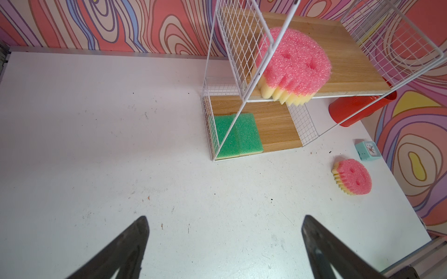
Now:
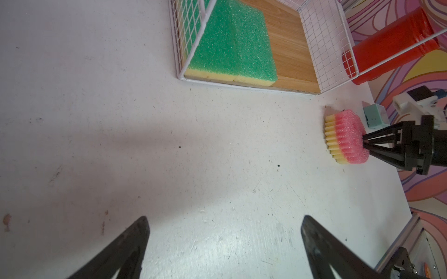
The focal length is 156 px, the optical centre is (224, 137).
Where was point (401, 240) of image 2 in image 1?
[411, 260]
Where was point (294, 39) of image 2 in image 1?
[279, 115]
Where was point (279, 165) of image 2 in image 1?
[272, 199]
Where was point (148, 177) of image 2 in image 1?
[203, 209]
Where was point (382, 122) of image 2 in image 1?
[370, 156]
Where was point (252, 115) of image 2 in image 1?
[252, 171]
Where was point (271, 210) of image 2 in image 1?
[267, 227]
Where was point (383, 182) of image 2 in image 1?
[383, 207]
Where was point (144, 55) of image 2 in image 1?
[197, 153]
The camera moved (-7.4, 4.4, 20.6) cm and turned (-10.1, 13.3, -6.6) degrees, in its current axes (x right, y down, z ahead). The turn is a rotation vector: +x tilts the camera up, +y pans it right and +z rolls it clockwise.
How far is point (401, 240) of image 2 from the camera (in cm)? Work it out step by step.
Match in image 1: (411, 260)
Lens distortion: small, but non-square pixels can throw off triangulation
Depth ≈ 38.4 cm
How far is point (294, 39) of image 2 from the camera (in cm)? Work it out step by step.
Match in image 1: (279, 115)
Lens distortion: small, but non-square pixels can throw off triangulation
Depth ≈ 32.2 cm
